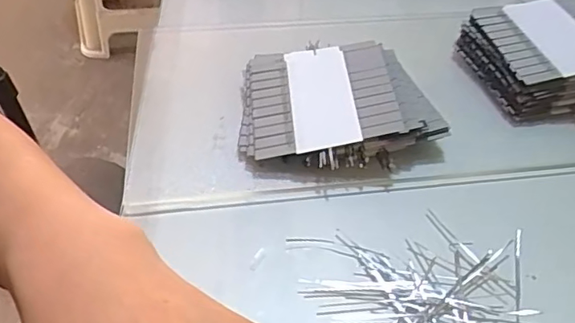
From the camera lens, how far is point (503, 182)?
0.284m

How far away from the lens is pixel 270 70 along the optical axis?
1.077 feet

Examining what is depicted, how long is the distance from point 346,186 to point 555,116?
14.2 centimetres

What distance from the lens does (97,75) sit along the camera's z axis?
1.674 m

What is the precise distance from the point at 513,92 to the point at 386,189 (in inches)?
4.08

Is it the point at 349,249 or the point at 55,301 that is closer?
the point at 55,301

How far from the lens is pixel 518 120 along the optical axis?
0.317 metres

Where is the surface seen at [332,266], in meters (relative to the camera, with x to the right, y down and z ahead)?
(0.020, 0.048, 0.245)

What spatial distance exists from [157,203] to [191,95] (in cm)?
8.8

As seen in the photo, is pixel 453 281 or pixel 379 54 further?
pixel 379 54

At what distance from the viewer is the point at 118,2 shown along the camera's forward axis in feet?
6.431

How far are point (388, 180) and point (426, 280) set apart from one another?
0.197 ft

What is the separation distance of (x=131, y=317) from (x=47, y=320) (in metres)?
0.026

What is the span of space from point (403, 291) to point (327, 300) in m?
0.034

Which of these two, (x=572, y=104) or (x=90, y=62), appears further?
(x=90, y=62)

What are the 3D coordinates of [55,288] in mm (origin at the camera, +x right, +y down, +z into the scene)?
(-76, 42, 176)

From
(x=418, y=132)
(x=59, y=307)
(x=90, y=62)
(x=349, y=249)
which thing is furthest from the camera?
(x=90, y=62)

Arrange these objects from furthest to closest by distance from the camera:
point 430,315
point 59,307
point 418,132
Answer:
point 418,132 > point 430,315 > point 59,307

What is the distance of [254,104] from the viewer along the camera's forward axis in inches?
12.25

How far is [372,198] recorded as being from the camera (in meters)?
0.278

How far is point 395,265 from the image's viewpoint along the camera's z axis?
0.247 metres

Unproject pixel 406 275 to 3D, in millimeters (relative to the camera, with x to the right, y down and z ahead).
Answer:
(54, 51, 243)

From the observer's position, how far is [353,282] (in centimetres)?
24.0
